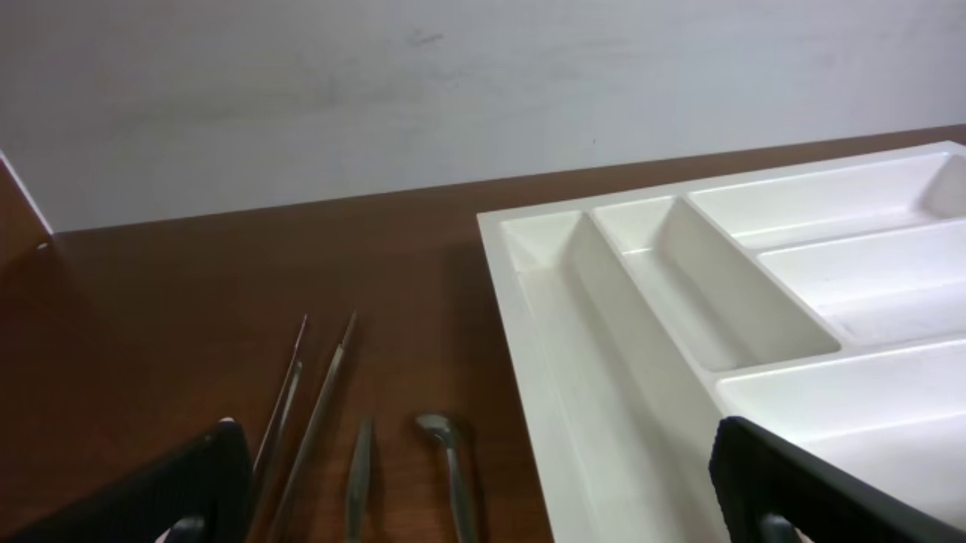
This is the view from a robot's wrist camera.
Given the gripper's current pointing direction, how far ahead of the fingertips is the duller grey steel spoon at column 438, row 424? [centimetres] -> About 15.8cm.
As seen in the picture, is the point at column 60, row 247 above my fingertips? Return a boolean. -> True.
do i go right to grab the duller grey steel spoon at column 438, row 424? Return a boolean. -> False
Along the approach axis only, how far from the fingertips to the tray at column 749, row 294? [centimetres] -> About 22.1cm.
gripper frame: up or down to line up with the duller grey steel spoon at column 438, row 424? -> Down.
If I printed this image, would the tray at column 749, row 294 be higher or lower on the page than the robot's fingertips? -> Higher.
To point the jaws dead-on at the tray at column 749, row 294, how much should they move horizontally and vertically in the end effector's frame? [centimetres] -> Right by 18.0cm / down by 8.7cm.
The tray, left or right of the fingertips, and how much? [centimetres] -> Right by 18.0cm.
